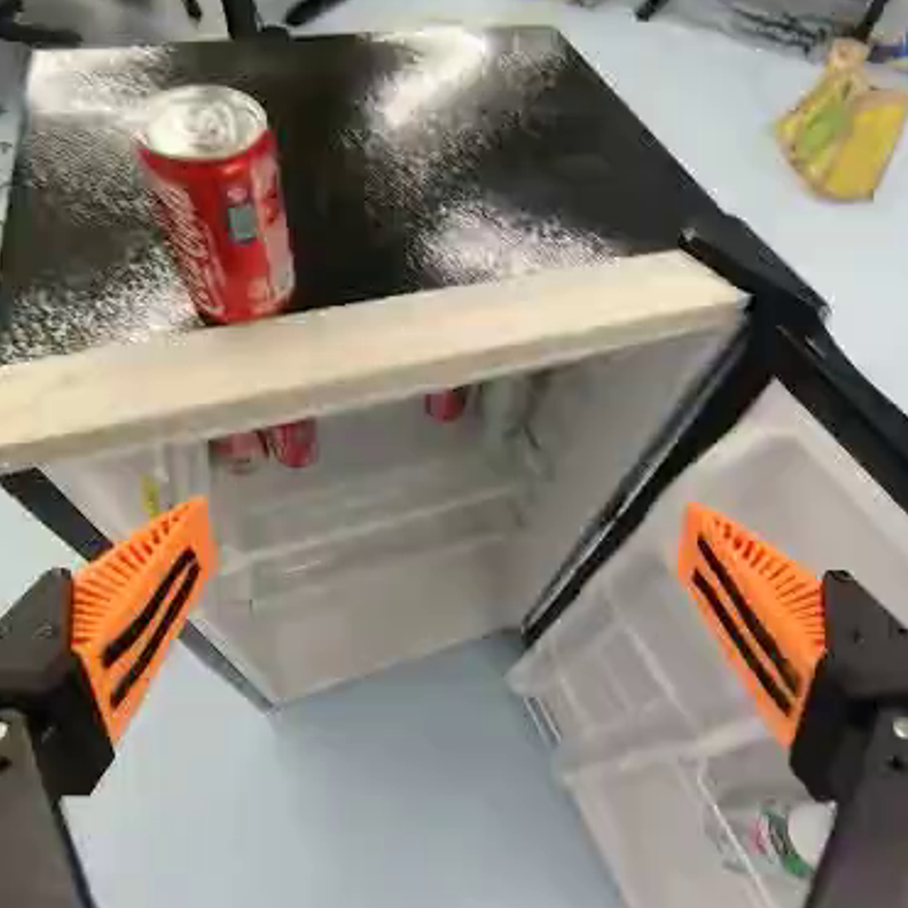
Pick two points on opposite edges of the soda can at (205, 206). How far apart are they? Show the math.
Actual size ≈ 5.5 cm
Endpoints: (163, 221), (279, 182)
Size in the image = √((279 − 163)² + (221 − 182)²) = 122 px
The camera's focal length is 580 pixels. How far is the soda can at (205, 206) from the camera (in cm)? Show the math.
Depth = focal length × actual size ÷ size in the image = 580 × 5.5 ÷ 122 = 26.1 cm
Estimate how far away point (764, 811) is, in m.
0.44
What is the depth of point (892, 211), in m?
1.89
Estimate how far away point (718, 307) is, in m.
0.37
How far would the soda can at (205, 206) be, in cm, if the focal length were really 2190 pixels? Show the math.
Depth = focal length × actual size ÷ size in the image = 2190 × 5.5 ÷ 122 = 98.7 cm
